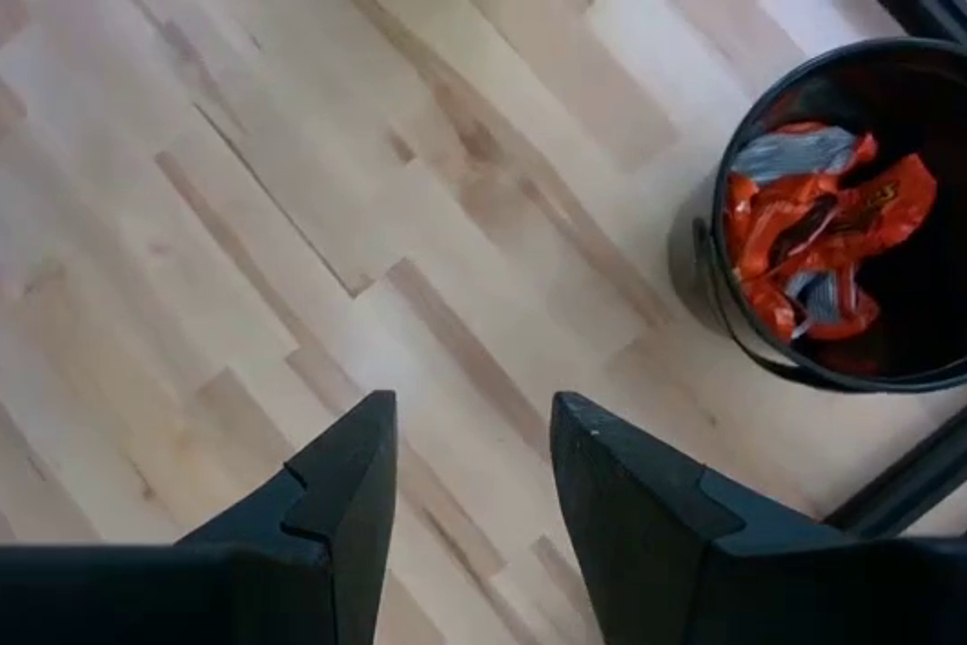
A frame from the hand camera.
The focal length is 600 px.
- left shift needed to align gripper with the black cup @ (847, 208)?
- No
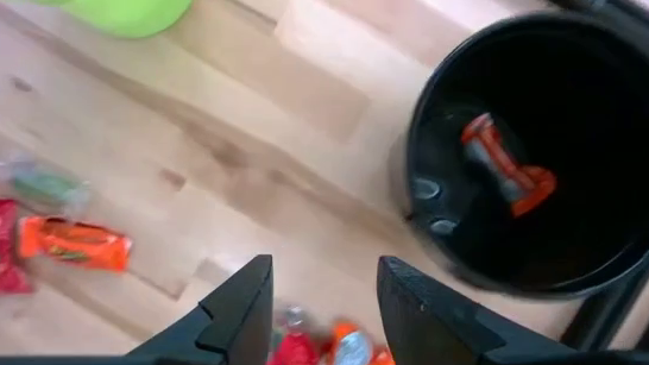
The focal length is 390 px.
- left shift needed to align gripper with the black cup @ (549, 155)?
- No
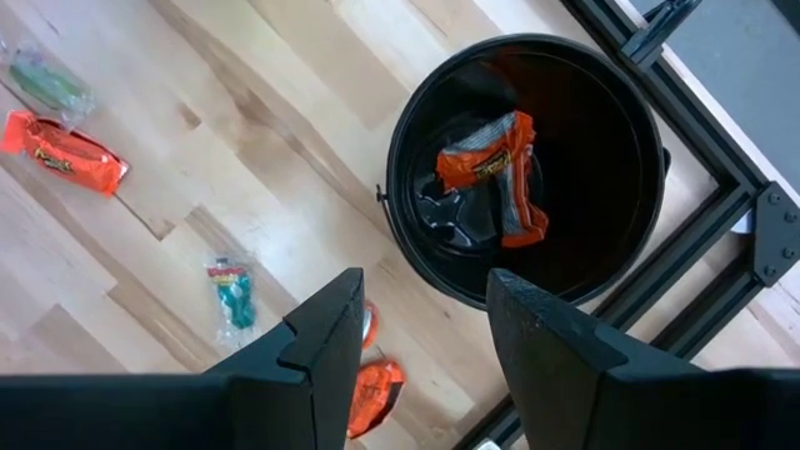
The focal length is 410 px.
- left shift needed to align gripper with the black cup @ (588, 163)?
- No
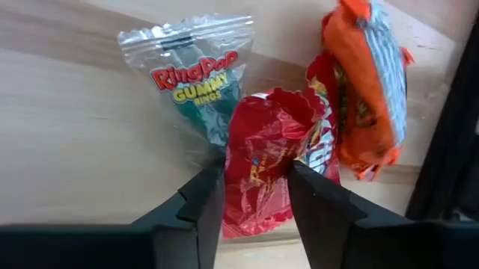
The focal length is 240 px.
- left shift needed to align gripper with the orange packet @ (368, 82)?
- No
